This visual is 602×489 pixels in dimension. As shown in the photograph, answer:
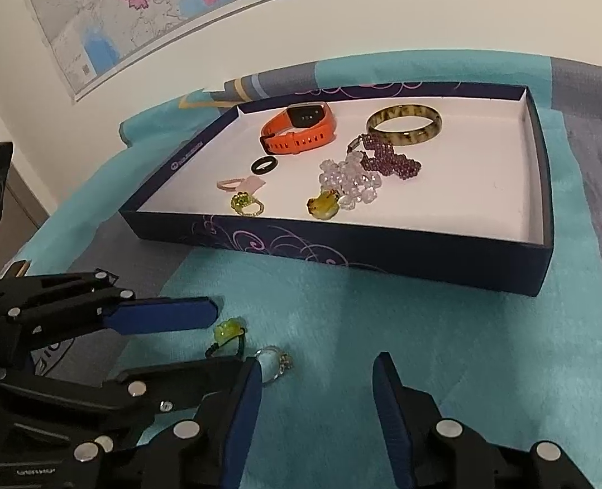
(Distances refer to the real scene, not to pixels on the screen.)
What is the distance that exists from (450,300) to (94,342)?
0.223 m

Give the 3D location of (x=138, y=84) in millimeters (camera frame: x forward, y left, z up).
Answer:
(521, 292, 295)

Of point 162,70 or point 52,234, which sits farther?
point 162,70

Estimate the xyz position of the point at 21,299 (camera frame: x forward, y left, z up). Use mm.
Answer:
(123, 136, -22)

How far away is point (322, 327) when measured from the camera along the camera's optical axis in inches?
6.02

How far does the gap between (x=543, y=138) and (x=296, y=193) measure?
0.166m

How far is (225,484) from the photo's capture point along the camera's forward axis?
6.0cm

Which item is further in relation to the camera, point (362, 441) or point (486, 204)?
point (486, 204)

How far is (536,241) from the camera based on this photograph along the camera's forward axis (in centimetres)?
13.5

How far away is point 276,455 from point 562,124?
299 millimetres

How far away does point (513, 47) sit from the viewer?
0.248 metres

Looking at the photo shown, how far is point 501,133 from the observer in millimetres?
219

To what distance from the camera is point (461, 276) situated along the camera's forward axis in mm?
139

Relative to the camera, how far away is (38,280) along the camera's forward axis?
14.3 centimetres

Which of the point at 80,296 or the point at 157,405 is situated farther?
the point at 80,296

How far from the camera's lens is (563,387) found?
0.303 ft

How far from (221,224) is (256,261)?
0.030 metres
